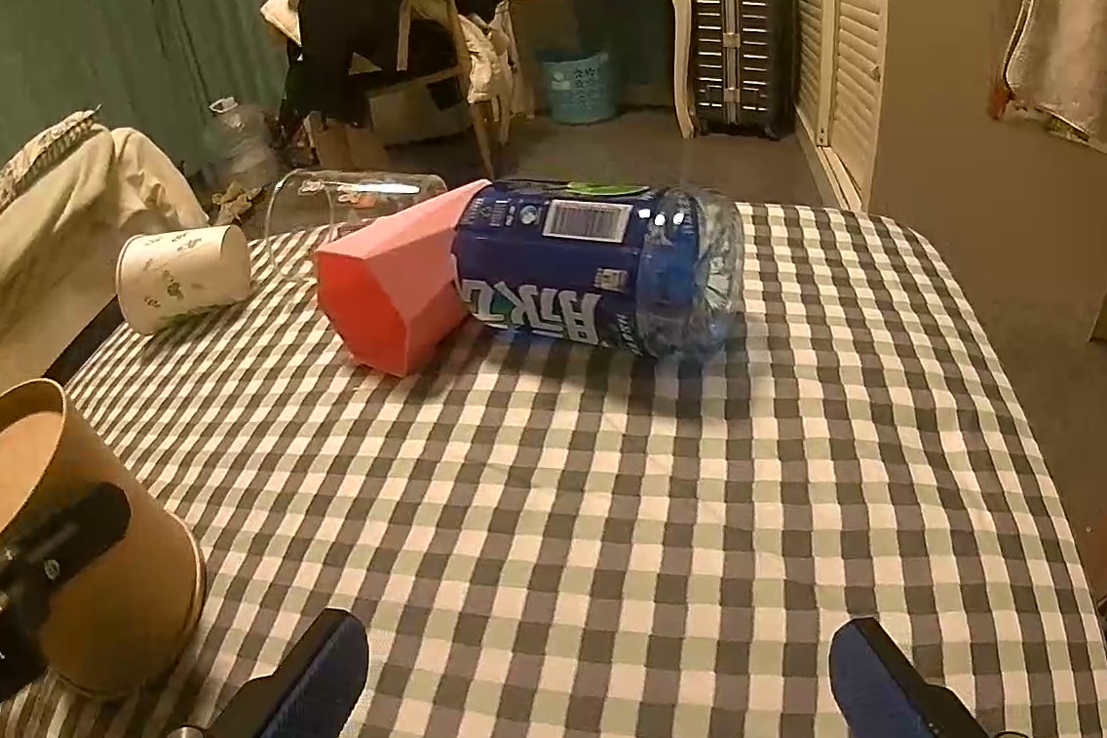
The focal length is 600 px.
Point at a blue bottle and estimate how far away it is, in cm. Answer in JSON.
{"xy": [626, 268], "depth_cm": 20.5}
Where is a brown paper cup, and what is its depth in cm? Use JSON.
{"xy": [122, 620], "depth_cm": 14.0}
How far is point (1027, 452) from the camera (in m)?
0.192
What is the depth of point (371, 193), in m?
0.290
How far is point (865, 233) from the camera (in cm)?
31.7
